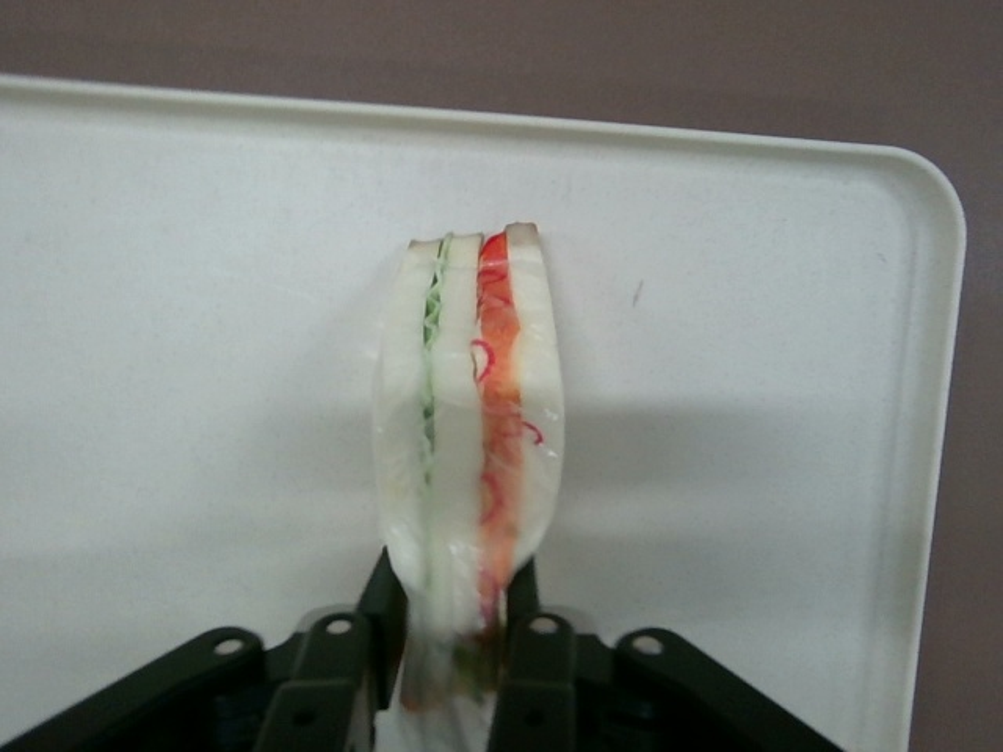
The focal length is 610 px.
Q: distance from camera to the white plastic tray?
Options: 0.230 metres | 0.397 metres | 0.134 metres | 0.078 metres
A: 0.230 metres
